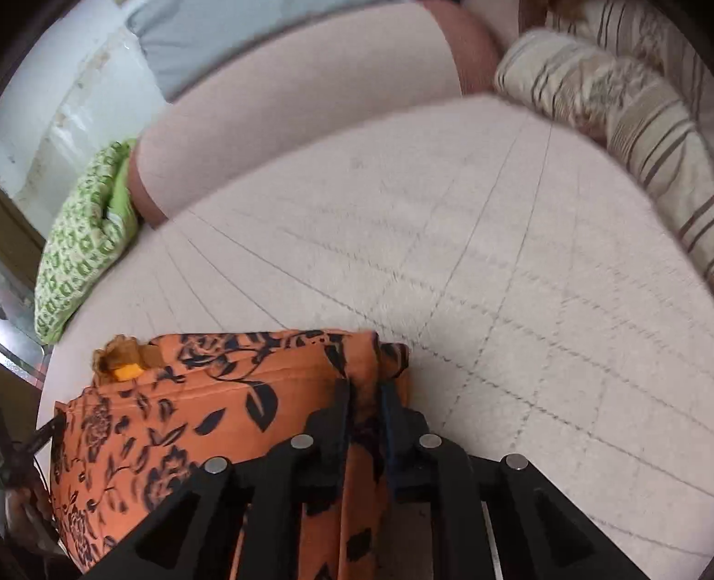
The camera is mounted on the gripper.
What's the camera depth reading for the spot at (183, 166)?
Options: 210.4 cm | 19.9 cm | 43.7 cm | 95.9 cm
43.7 cm
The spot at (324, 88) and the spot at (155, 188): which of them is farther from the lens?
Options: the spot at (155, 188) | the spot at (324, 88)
the spot at (155, 188)
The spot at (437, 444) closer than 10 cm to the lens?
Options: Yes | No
Yes
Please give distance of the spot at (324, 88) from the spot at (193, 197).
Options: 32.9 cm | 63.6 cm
32.9 cm
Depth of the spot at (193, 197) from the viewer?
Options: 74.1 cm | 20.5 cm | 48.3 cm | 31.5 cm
48.3 cm
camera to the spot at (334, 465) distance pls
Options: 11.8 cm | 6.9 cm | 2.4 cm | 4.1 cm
6.9 cm
